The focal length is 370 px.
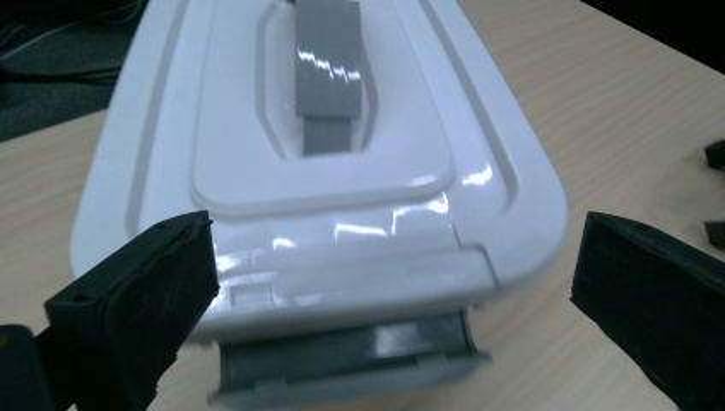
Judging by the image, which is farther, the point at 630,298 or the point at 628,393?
the point at 628,393

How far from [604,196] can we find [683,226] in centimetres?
5.9

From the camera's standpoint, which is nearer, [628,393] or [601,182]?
[628,393]

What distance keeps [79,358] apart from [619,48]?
542 mm

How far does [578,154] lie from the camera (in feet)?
1.075

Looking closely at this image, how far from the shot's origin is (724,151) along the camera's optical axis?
1.016 feet

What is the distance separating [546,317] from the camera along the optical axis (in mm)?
242

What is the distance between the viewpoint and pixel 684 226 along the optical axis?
0.287 meters

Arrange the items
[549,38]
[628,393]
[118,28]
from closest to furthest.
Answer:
1. [628,393]
2. [549,38]
3. [118,28]

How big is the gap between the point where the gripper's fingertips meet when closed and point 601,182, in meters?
0.276

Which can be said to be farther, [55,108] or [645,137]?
[55,108]

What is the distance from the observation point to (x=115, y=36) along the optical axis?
1.524m

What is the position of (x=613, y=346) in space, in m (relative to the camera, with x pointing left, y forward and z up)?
(-0.158, 0.232, -0.089)

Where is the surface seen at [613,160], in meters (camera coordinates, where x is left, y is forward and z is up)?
(-0.221, 0.325, 0.040)

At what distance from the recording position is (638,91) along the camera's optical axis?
15.02 inches

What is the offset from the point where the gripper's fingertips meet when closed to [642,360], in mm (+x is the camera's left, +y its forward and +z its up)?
(-44, -42, -22)

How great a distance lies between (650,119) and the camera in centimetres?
35.8

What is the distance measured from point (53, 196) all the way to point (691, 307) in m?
0.373

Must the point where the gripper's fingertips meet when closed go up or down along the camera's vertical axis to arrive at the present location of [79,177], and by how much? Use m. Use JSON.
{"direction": "up", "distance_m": 0.031}

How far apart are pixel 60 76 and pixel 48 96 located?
0.118 metres

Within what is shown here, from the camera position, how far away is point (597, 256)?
79 millimetres

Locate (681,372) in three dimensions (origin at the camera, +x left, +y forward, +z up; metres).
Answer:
(-0.055, 0.064, -0.029)

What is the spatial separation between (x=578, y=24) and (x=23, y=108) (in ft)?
5.399

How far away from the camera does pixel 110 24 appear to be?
5.161ft

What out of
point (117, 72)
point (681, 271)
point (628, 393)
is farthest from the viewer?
point (117, 72)

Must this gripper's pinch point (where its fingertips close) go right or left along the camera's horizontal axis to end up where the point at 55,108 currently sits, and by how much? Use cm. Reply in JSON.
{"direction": "left", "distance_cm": 106.5}

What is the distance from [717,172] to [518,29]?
251 millimetres
